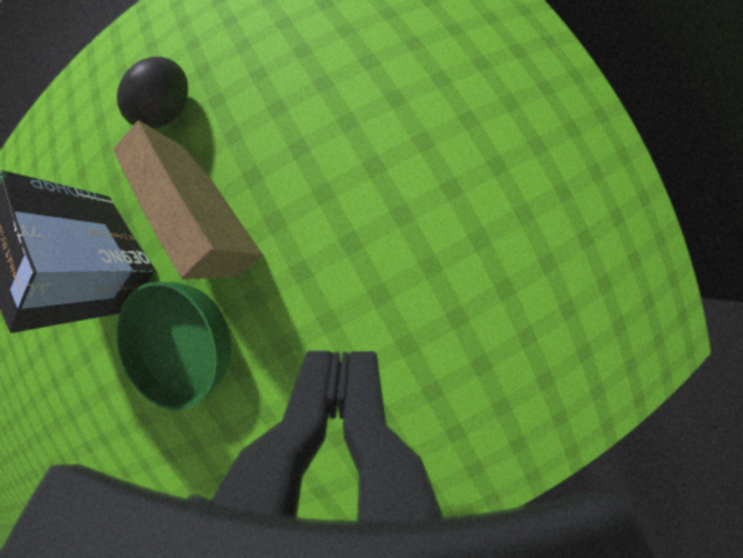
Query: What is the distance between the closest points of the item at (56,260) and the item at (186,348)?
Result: 0.3 inches
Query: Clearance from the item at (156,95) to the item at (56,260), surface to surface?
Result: 2.3 inches
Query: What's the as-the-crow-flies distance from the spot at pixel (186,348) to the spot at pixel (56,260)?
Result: 4.1 inches
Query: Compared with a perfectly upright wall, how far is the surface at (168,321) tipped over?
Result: 90°
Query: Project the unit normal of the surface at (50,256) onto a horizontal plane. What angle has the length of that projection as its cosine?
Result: 0°
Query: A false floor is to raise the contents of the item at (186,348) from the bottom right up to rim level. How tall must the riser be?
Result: 0.8 inches
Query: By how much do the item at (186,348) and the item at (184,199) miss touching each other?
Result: 0.9 inches
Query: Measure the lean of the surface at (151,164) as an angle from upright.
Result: 89°
